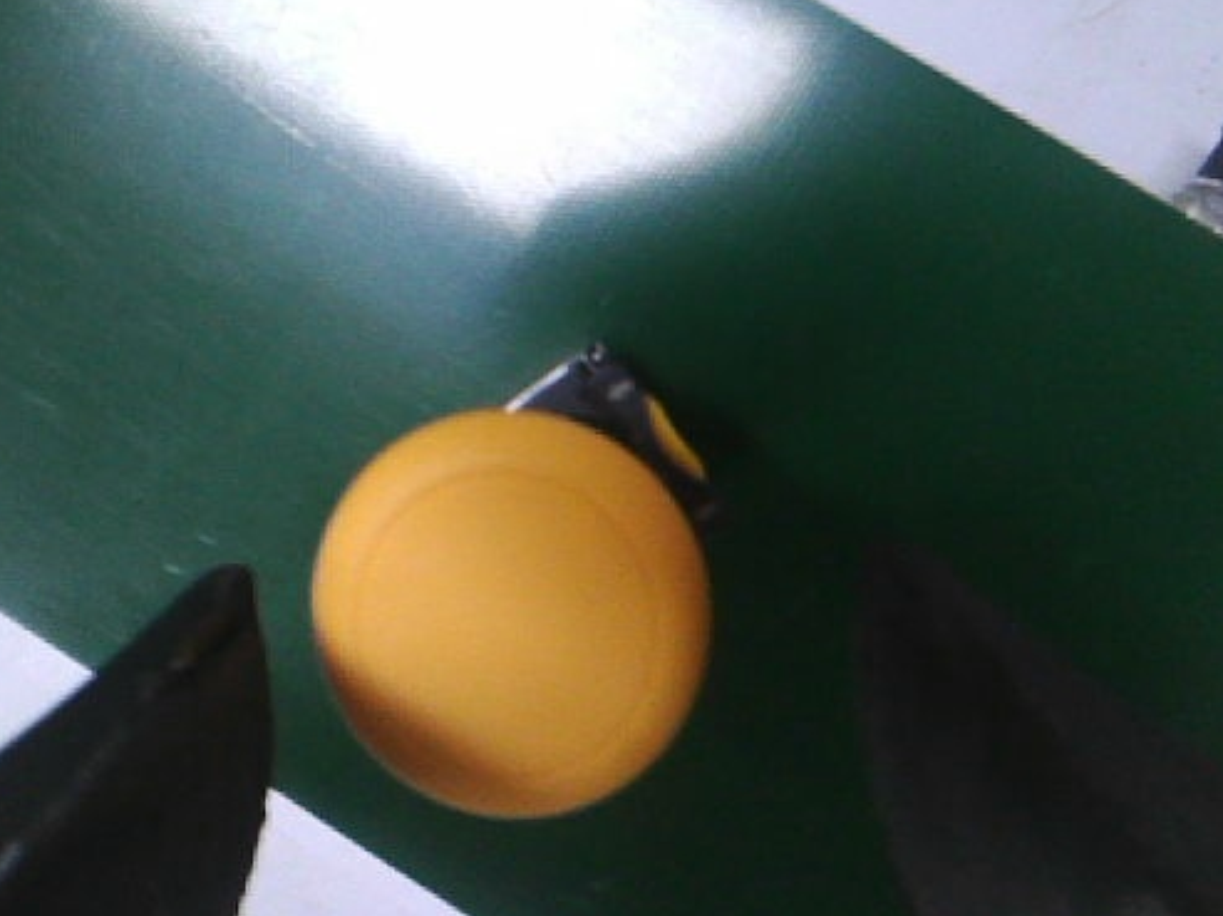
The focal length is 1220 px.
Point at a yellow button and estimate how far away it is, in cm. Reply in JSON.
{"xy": [514, 592], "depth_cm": 11.9}
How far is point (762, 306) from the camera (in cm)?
18.7
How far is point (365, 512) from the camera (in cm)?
12.3
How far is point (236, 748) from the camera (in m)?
0.10
